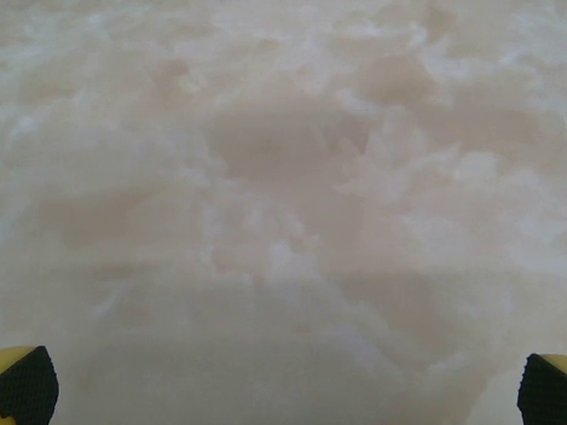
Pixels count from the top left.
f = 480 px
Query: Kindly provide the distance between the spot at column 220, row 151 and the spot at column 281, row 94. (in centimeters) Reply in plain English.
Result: Looks like 4.4 cm.
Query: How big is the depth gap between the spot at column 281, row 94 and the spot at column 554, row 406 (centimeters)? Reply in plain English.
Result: 14.3 cm more distance.
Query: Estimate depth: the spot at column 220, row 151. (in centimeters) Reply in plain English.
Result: About 20.9 cm from the camera.
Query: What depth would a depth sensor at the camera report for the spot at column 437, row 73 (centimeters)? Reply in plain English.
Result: 23.1 cm from the camera.
